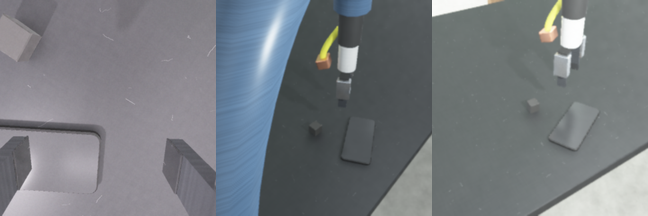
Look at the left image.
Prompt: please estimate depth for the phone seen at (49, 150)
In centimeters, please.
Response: It's about 17.2 cm away.

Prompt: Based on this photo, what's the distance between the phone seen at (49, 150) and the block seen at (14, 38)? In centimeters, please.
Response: Best guess: 10.6 cm.

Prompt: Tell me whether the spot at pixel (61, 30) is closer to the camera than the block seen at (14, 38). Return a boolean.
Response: false

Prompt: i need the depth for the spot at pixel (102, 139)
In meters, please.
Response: That's 0.181 m.

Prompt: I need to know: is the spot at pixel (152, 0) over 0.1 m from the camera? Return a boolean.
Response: true

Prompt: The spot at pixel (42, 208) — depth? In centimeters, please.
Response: Depth: 20.2 cm.

